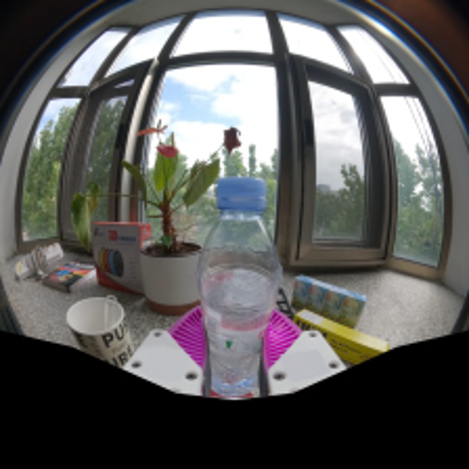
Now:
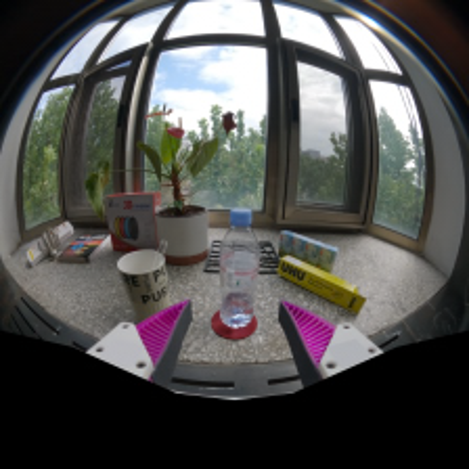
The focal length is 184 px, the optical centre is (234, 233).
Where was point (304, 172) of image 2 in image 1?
[320, 205]
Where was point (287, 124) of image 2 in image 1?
[301, 148]
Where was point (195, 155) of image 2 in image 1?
[191, 181]
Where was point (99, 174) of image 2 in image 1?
[86, 197]
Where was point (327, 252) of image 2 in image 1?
[354, 302]
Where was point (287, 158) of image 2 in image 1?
[302, 187]
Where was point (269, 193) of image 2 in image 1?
[280, 230]
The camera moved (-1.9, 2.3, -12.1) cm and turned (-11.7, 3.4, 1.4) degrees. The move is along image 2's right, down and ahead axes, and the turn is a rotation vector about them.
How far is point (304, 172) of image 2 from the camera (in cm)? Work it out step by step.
In image 1: (320, 205)
Lens distortion: too large to triangulate
Estimated depth ≈ 85.2 cm
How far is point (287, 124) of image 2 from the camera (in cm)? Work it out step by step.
In image 1: (301, 148)
Lens distortion: too large to triangulate
Estimated depth ≈ 69.4 cm
